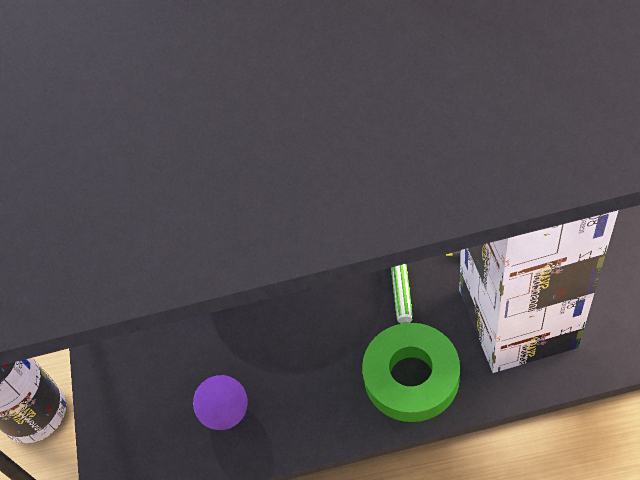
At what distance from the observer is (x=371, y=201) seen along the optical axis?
451 millimetres

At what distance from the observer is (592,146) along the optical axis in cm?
45.4

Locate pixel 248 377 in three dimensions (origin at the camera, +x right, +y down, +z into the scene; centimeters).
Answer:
(-5.5, 10.6, 69.6)

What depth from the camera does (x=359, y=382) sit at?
68.3cm

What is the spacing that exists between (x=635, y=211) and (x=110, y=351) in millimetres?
439

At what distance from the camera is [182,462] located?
66.5 cm

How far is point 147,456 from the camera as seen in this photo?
67.1cm

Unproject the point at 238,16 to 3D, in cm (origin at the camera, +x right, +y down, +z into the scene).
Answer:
(-4.8, -13.2, 53.3)

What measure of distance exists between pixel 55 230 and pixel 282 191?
0.12m

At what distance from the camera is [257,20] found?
20.83 inches

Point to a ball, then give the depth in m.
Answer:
[220,402], 0.646 m

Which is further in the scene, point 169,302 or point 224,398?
point 224,398

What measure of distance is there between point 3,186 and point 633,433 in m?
0.46

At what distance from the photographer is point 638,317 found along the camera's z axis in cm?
68.5

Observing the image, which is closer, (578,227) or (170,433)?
(578,227)

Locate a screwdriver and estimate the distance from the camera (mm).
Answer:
(401, 294), 706 mm

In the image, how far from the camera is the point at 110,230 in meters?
0.46

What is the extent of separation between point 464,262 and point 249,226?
10.01 inches

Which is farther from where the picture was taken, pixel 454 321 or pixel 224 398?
pixel 454 321
